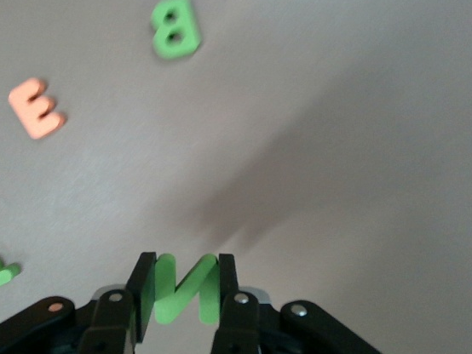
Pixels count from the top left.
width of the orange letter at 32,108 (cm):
2.3
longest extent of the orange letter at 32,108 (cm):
3.3
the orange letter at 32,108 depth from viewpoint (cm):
19.6
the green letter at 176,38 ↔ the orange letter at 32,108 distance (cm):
9.5
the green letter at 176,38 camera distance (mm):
195
